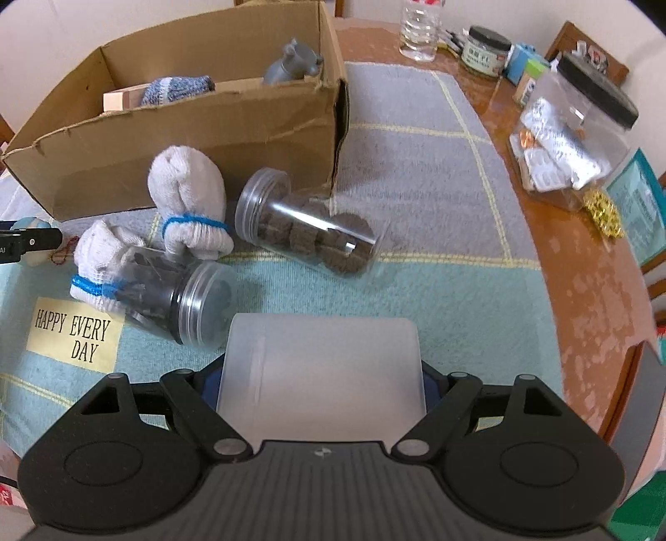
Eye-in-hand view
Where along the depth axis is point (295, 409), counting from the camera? Around 9.9 centimeters.
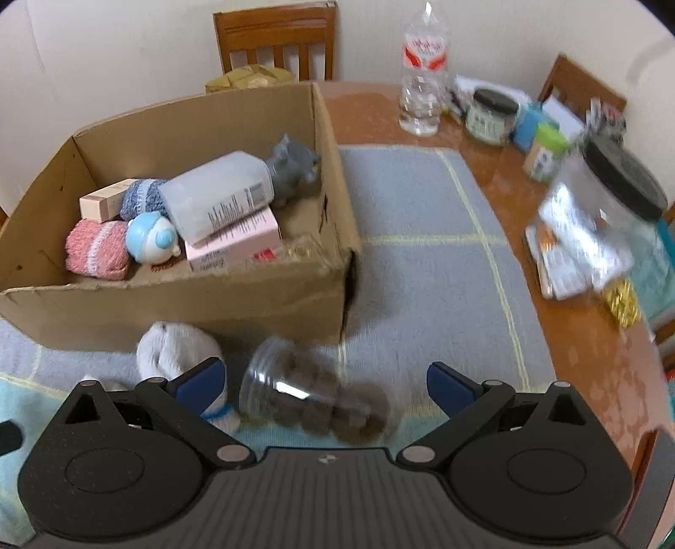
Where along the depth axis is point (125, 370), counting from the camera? Around 20.7 centimeters.
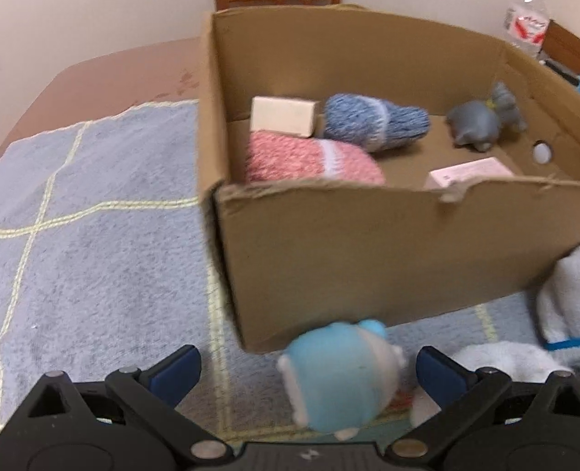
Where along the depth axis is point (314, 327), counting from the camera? Around 14.1 centimeters.
